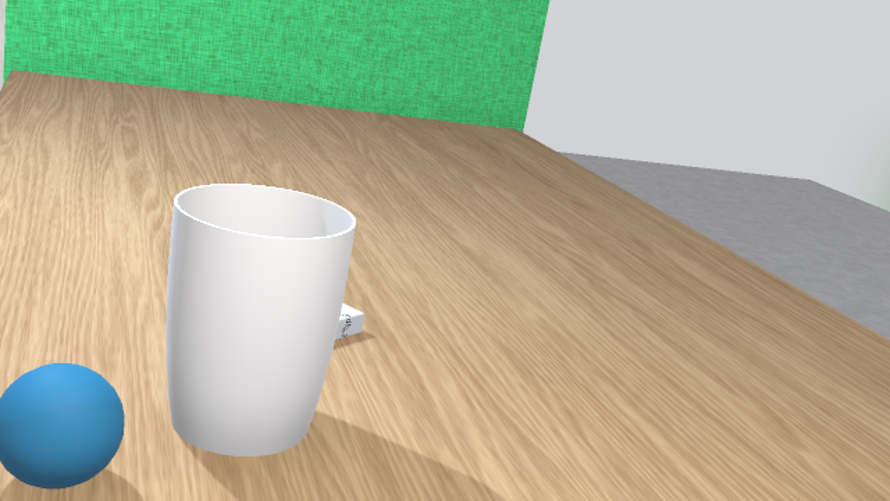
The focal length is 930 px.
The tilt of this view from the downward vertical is 73°.
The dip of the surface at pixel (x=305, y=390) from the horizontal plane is 84°.
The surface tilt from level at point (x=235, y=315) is 88°.
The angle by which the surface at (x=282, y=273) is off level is 90°.
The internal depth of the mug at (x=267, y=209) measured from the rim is 12.0cm.
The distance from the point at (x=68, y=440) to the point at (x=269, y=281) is 11.2cm.
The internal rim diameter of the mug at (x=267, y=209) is 8.9cm.
